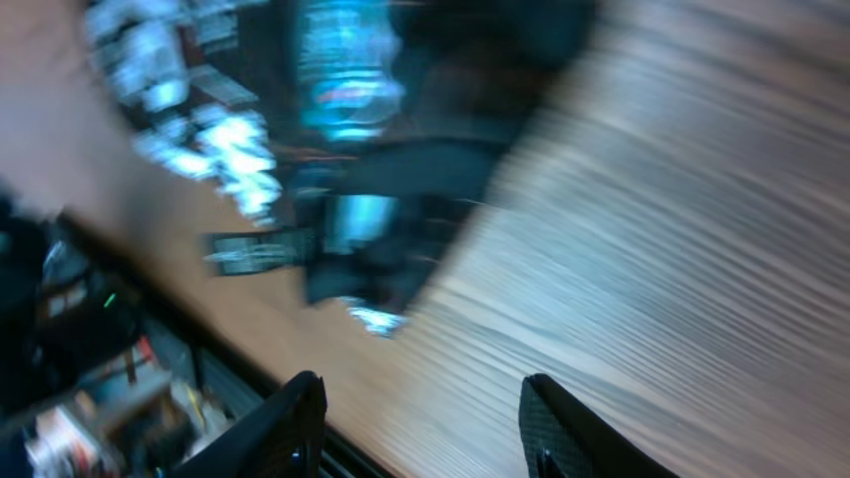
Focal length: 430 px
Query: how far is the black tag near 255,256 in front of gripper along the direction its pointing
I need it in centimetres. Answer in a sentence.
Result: The forward offset of the black tag near 255,256 from the gripper's fingertips along the approach axis is 18 cm.
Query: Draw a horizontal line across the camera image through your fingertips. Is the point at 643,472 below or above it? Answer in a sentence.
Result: In the camera image, the point at 643,472 is below the fingertips.
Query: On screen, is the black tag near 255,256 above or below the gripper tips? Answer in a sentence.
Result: The black tag near 255,256 appears above the gripper tips in the photo.
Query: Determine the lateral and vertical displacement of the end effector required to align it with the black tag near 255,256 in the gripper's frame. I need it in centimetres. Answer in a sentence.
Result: It's 11 cm left and 6 cm down in the gripper's frame.
